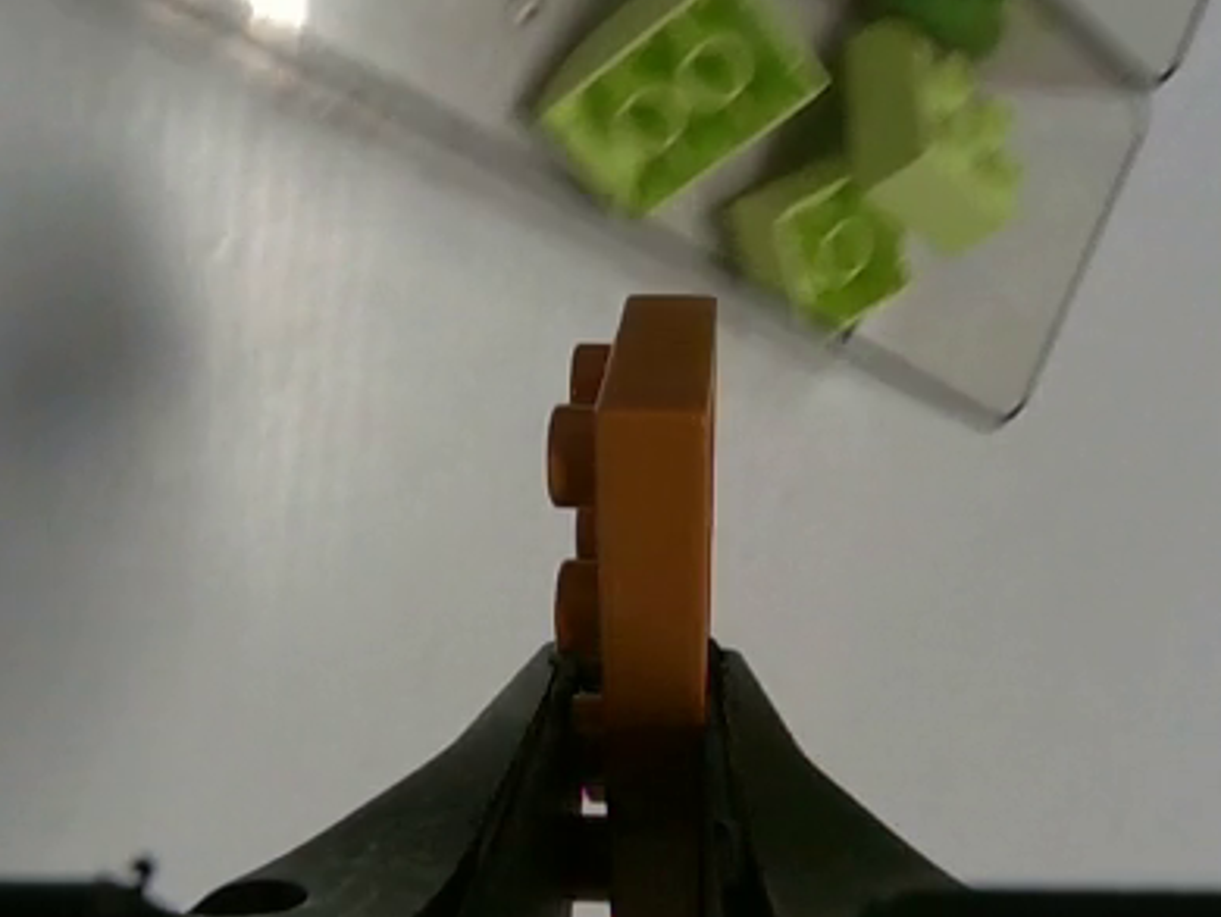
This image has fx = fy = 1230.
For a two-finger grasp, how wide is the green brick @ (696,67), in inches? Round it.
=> 2 in
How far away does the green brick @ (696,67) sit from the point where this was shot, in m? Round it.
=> 0.24 m
